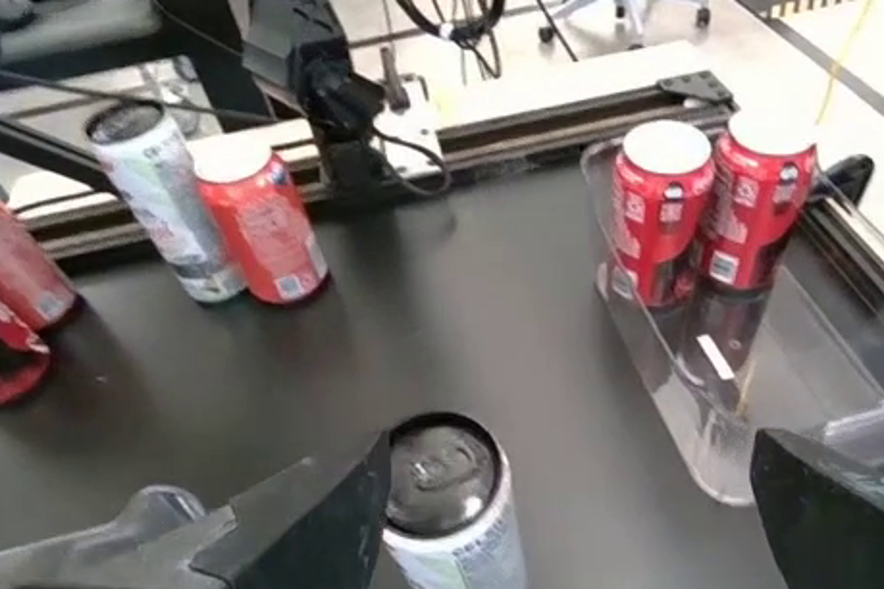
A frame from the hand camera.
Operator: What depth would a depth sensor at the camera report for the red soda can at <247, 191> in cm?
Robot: 43.5
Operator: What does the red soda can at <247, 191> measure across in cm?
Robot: 6.2
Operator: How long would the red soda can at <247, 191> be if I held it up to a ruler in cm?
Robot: 12.5
